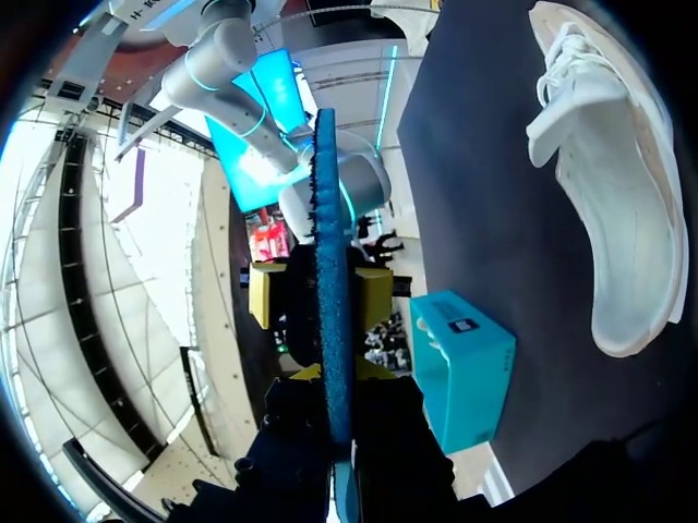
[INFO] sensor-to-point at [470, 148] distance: 1.2 ft.
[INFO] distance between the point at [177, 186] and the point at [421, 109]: 17.9 ft.
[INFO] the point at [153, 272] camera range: 11.6 ft.
